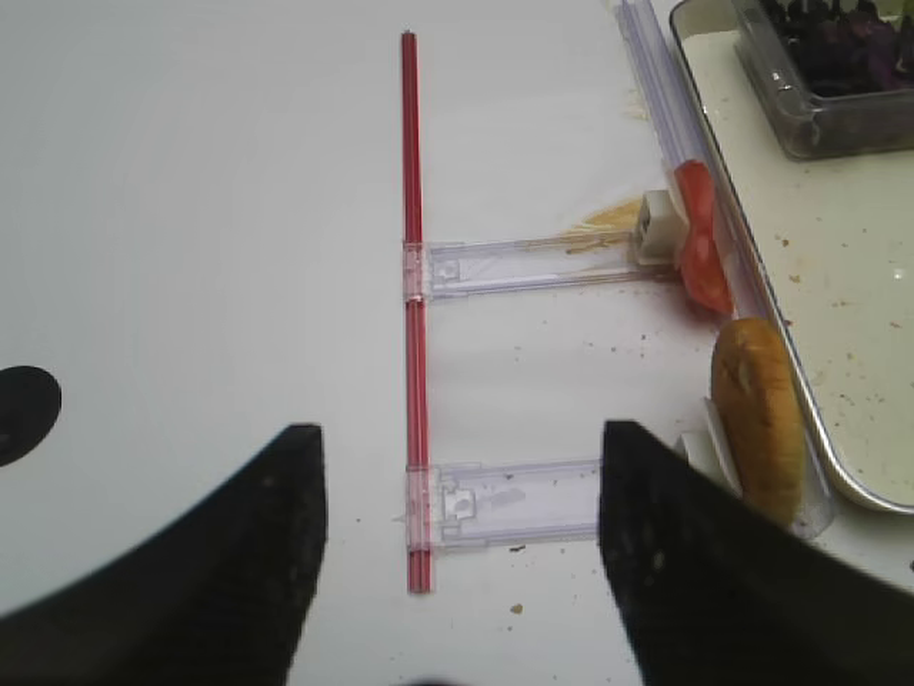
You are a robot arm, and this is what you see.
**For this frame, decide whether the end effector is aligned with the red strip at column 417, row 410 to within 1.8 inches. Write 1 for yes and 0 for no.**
0

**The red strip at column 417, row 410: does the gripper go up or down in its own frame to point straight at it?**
Down

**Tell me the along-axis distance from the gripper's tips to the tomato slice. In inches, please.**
Roughly 8.4 inches

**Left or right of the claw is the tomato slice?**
Right

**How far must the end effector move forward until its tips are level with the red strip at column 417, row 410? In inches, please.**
Roughly 7.5 inches

